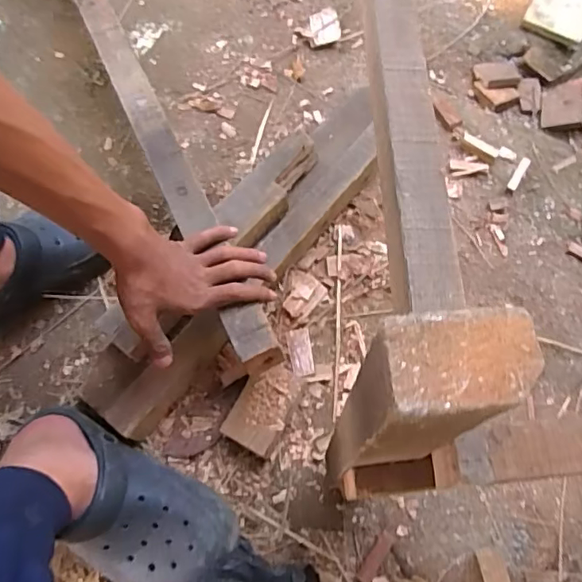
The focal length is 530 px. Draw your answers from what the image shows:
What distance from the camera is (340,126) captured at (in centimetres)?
74.4

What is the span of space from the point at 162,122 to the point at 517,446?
521mm

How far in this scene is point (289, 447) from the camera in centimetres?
64.1

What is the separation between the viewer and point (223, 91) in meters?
0.81

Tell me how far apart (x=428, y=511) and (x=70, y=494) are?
37.7 centimetres

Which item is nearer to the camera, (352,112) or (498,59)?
(352,112)

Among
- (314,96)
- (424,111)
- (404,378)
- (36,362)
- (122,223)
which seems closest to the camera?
(404,378)

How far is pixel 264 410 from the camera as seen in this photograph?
0.62 metres

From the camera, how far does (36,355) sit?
2.299ft

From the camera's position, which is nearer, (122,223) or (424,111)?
(424,111)

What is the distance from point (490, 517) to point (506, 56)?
0.71 metres

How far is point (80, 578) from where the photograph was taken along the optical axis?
62.1cm

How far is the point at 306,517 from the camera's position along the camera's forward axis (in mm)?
617

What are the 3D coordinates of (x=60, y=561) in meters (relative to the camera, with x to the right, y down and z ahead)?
(-0.250, 0.296, 0.626)

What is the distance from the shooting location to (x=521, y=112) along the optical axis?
813 millimetres

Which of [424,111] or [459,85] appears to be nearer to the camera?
[424,111]

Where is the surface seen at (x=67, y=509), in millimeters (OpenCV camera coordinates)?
(-205, 203, 530)

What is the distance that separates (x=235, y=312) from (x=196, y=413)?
178mm

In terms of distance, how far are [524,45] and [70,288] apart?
2.589ft

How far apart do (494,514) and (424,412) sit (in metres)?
0.50

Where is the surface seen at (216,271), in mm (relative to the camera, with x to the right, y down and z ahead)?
(-72, -21, 544)

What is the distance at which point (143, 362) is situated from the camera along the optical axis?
24.87 inches

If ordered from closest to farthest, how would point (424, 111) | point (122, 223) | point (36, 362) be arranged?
point (424, 111) < point (122, 223) < point (36, 362)
